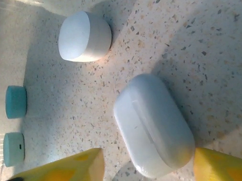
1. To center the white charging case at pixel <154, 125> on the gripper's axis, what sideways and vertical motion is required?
right 0.3 centimetres, then up 1.1 centimetres
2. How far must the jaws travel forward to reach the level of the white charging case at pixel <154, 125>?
1.2 centimetres
